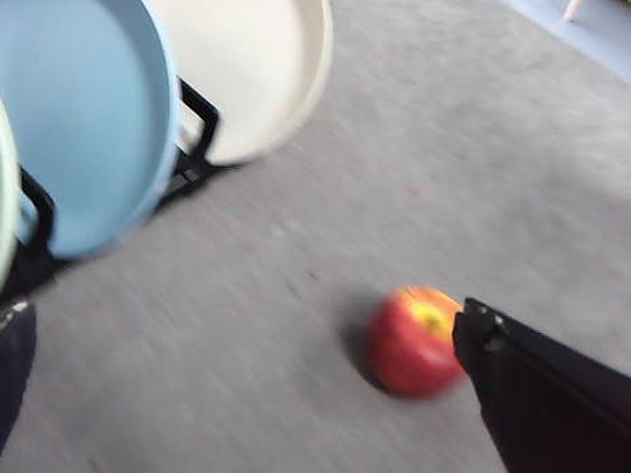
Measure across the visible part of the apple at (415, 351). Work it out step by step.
True span ≈ 7.5 cm
Edge pixels: (415, 286), (415, 396)
Span in pixels = 396 - 286 = 110 px
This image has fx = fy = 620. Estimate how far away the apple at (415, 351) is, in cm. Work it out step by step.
Distance from the camera = focal length * true span / span in pixels = 620 * 7.5 / 110 = 42.3 cm
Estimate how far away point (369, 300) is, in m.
0.509
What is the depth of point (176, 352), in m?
0.437
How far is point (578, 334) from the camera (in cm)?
53.8
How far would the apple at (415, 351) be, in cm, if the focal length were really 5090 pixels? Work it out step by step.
Distance from the camera = focal length * true span / span in pixels = 5090 * 7.5 / 110 = 347.0 cm
